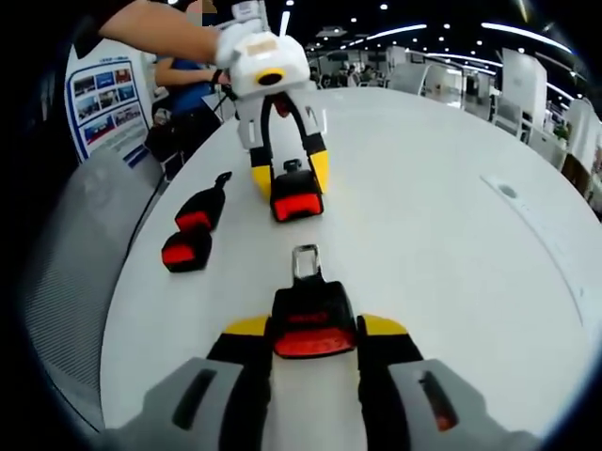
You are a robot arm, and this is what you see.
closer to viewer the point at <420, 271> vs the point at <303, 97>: The point at <420, 271>.
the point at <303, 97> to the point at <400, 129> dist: 0.317 meters.
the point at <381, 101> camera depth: 0.705 meters.
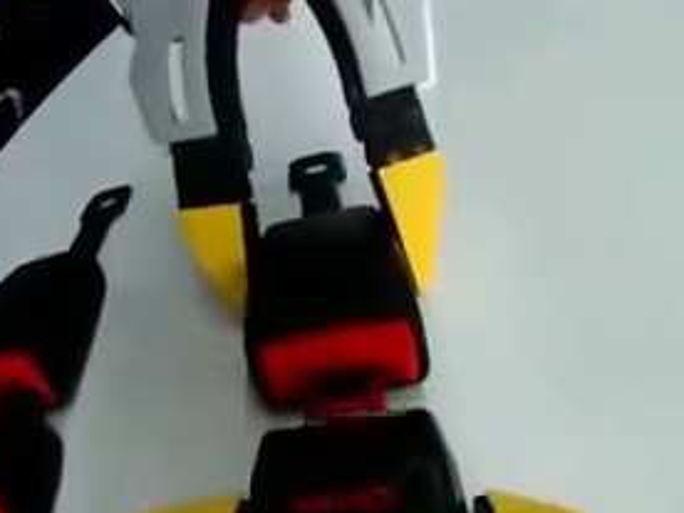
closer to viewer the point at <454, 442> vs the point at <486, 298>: The point at <454, 442>.
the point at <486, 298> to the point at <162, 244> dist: 0.150 meters.
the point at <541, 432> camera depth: 0.137 meters.
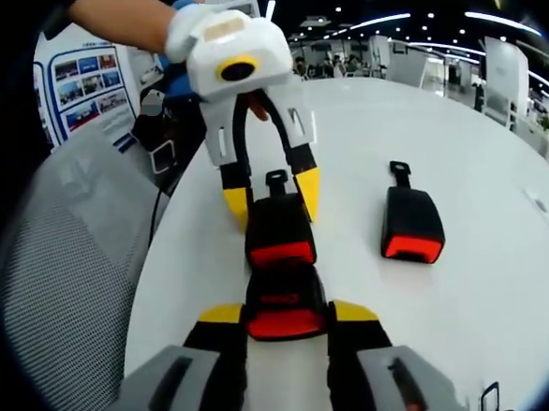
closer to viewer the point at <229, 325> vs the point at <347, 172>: The point at <229, 325>.
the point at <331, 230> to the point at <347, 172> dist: 0.100 meters.
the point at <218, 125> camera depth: 0.160 meters.
